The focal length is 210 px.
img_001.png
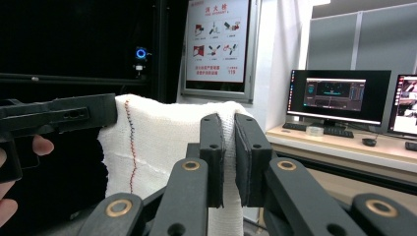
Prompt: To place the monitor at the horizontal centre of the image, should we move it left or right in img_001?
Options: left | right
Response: left

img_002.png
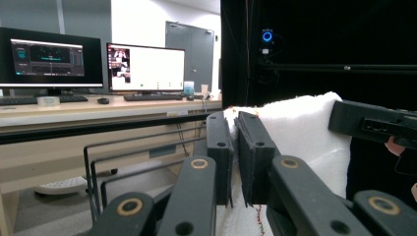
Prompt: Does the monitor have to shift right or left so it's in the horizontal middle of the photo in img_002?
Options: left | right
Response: right

